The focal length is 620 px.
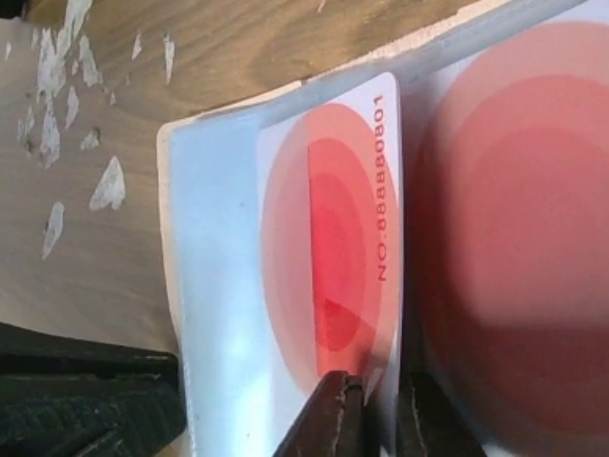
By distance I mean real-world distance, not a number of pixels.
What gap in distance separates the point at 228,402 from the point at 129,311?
0.076 m

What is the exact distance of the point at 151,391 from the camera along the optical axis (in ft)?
0.505

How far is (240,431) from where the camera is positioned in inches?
5.43

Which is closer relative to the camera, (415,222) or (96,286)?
(415,222)

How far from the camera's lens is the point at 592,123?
7.0 centimetres

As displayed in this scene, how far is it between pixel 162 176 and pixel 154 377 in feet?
0.183

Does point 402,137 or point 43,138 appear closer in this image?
point 402,137

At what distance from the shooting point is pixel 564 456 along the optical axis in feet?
0.246

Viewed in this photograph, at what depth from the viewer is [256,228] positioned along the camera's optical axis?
0.422 ft

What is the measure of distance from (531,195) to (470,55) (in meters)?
0.024

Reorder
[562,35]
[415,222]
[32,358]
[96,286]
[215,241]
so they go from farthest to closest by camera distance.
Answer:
1. [96,286]
2. [32,358]
3. [215,241]
4. [415,222]
5. [562,35]

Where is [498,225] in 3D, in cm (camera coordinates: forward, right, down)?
(8.2, 2.7, 0.0)

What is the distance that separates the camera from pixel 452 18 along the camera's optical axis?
0.096m

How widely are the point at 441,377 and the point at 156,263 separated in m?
0.116

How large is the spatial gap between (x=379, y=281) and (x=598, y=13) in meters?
0.047

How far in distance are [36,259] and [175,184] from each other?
0.524 ft

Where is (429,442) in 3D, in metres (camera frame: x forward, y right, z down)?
(0.070, 0.014, 0.024)

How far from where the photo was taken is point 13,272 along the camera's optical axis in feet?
1.070

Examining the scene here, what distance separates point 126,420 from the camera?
0.153 metres

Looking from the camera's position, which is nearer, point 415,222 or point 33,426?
point 415,222

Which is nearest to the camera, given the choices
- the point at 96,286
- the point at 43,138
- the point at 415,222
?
the point at 415,222

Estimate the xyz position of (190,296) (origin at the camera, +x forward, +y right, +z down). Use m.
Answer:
(0.152, -0.027, 0.016)

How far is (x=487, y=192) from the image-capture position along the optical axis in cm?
8.4
